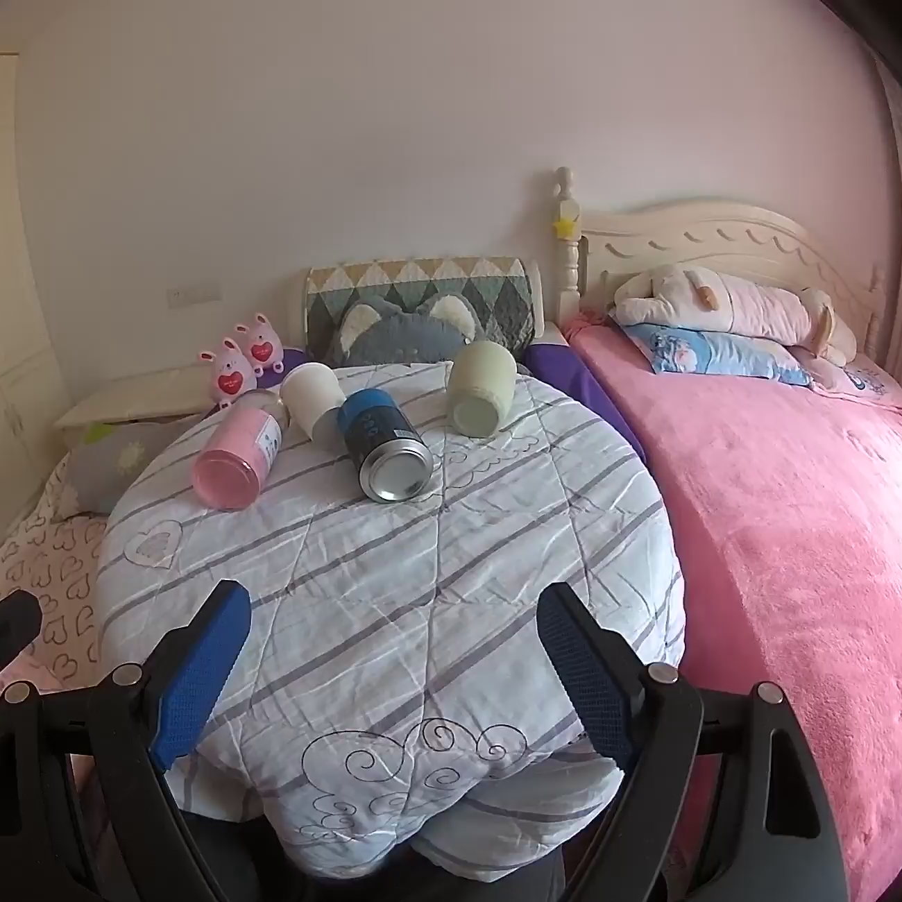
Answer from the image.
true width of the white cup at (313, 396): 6.0 cm
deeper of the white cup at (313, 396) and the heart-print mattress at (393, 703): the white cup
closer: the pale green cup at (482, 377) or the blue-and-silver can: the blue-and-silver can
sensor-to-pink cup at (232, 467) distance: 35.8 cm
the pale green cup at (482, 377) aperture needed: 7.1 cm
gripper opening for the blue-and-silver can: 5.9 cm
